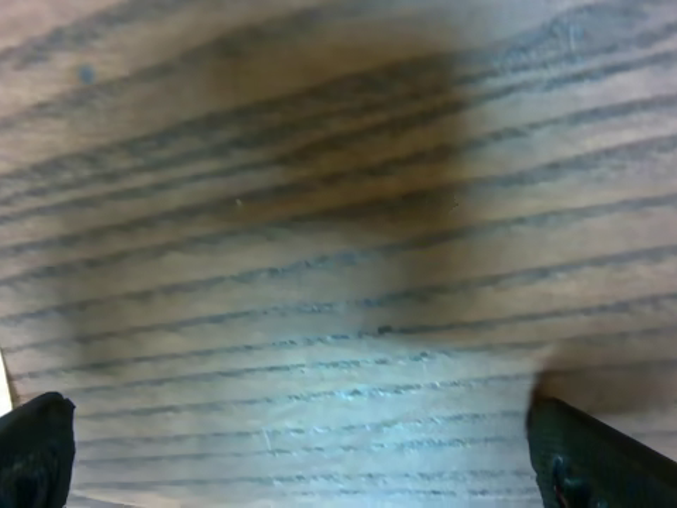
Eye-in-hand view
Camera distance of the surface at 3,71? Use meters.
approx. 0.082 m
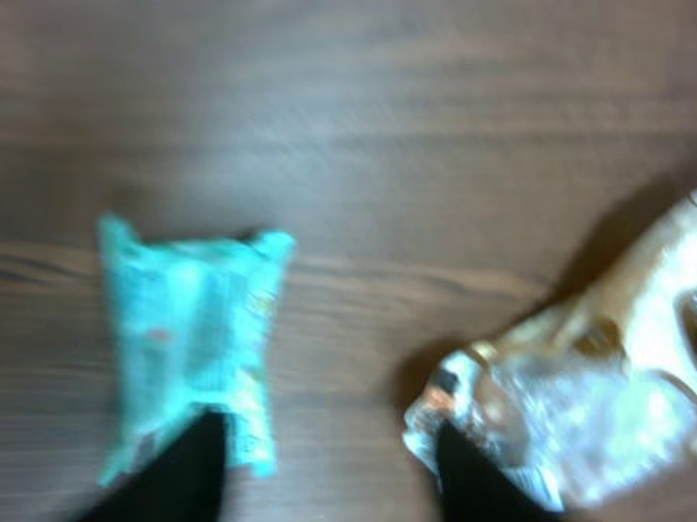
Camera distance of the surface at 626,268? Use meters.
approx. 0.273 m
